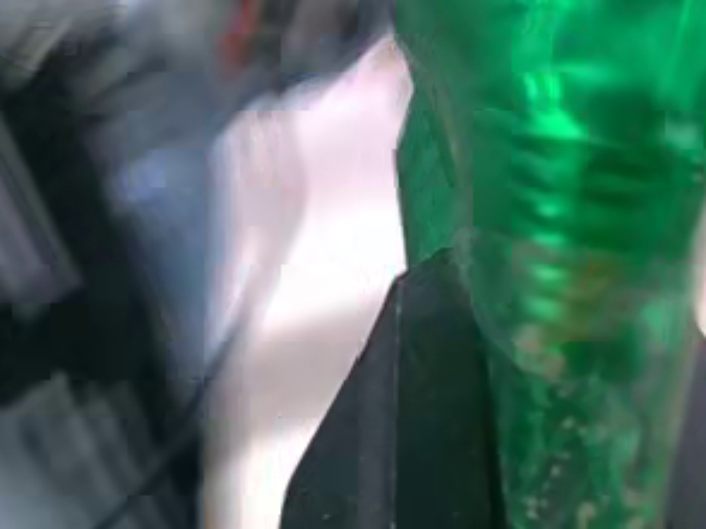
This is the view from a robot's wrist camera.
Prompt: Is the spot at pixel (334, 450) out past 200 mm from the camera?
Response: No

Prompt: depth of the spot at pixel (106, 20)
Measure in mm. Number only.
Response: 349

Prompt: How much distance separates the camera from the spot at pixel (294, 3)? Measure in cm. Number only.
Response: 31.1

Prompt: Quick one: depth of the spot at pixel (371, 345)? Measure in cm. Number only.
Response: 7.4

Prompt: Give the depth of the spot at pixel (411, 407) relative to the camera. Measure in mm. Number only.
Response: 66

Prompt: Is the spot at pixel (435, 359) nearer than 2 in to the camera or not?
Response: No

